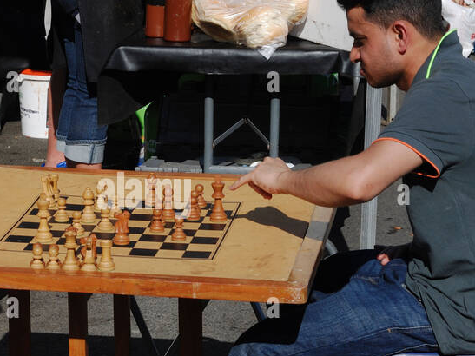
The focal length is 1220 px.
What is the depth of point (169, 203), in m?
3.410
